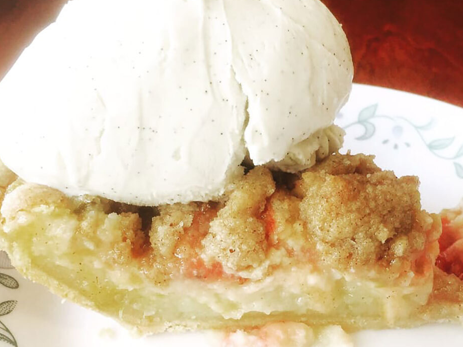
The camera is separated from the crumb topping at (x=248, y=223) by 18.8 centimetres.
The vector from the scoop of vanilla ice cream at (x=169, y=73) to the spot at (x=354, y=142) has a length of 9.5 centimetres.
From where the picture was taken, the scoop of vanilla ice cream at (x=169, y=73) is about 17.8 centimetres away.
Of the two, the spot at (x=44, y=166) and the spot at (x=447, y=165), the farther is the spot at (x=447, y=165).
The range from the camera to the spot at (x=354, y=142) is 25.9 centimetres.
